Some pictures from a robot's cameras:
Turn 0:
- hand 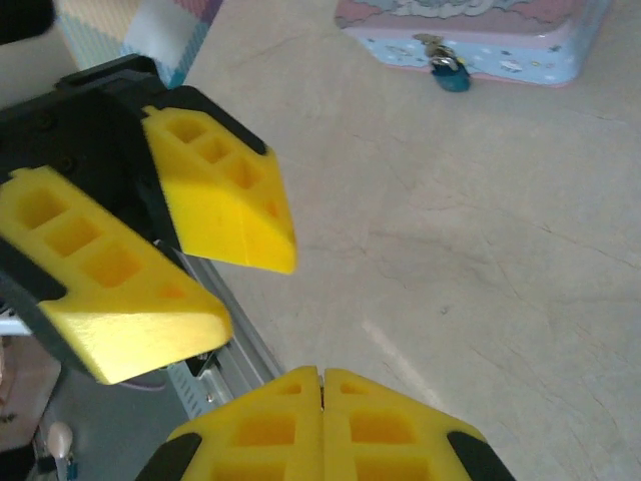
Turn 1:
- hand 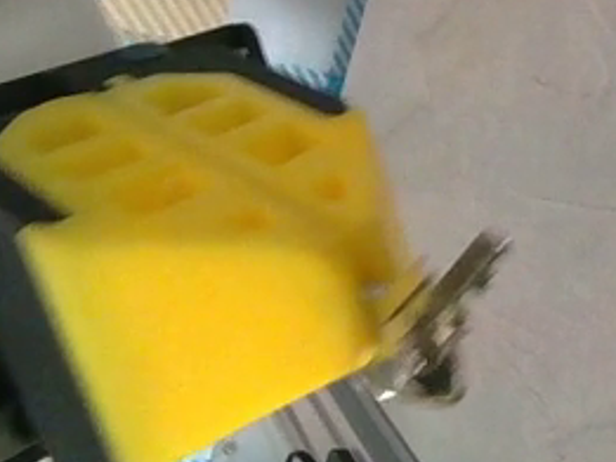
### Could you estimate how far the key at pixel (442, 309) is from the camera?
approximately 4.0 inches

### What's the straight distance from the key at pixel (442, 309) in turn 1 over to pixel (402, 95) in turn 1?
approximately 18.7 inches

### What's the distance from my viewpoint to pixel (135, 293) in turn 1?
approximately 4.3 inches

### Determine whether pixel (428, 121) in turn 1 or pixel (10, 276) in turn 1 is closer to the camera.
pixel (10, 276) in turn 1

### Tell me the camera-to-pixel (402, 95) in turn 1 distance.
approximately 22.3 inches

